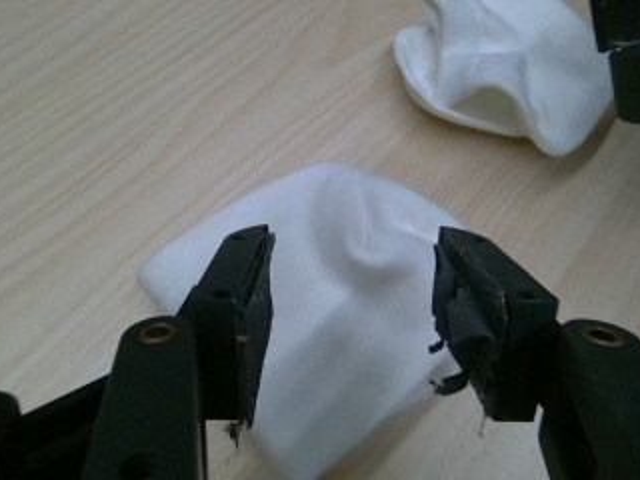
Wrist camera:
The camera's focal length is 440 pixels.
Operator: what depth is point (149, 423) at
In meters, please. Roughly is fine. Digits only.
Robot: 0.05
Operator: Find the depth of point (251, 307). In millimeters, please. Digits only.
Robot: 79
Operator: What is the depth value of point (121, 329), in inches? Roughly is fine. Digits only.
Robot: 6
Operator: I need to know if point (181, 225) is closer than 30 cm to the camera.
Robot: yes
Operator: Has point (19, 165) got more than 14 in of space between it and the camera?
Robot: no
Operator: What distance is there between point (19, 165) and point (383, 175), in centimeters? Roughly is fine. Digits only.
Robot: 15
